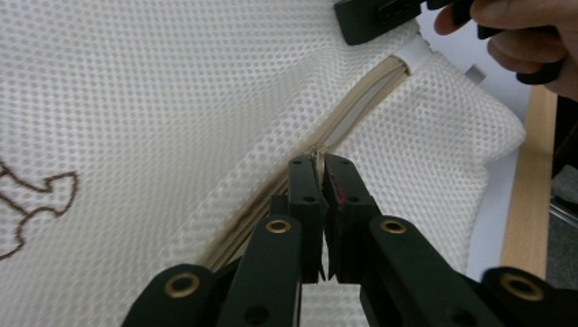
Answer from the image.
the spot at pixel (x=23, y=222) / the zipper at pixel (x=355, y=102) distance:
16.4 centimeters
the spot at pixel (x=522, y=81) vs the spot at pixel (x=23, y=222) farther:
the spot at pixel (x=522, y=81)
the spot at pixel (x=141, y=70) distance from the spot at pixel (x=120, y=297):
12.0 centimeters
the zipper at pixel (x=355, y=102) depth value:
15.4 centimeters
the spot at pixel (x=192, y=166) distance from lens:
13.7 centimeters
